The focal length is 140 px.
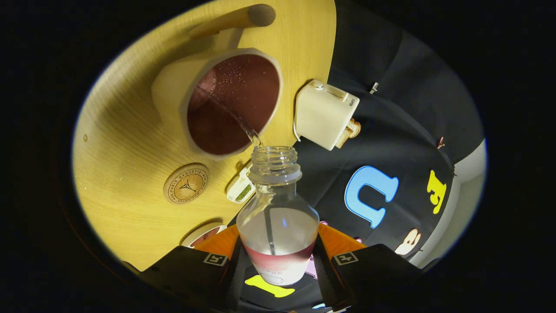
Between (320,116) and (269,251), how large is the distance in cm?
36.0

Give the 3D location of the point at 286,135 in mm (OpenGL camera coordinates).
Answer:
(18, 110, -508)

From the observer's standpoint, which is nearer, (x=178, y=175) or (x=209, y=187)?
(x=178, y=175)

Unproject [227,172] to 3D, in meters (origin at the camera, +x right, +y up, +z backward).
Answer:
(-0.129, -0.029, -0.321)

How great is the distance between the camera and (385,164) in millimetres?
630

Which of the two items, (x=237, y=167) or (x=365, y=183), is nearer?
(x=237, y=167)

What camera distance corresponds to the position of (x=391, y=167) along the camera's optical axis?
0.622 meters

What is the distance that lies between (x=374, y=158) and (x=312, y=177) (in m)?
0.365

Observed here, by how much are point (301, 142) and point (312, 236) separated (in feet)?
2.110

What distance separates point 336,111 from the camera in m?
0.311

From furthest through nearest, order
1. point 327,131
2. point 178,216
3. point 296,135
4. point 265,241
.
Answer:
point 296,135
point 327,131
point 178,216
point 265,241

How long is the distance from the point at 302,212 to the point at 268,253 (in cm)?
4.4

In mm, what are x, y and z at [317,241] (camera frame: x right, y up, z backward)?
(29, -72, -95)

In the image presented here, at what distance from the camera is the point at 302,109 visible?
1.215 feet

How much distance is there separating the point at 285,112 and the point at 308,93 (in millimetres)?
92

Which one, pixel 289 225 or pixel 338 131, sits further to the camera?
pixel 338 131

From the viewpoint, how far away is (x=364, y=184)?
23.97 inches

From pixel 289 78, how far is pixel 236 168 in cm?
28.5

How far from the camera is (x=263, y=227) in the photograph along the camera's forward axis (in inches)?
3.29

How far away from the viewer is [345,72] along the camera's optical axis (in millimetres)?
760

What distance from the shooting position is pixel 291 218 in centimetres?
8.6

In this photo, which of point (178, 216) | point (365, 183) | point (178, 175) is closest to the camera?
point (178, 175)

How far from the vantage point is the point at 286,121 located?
42.8 cm
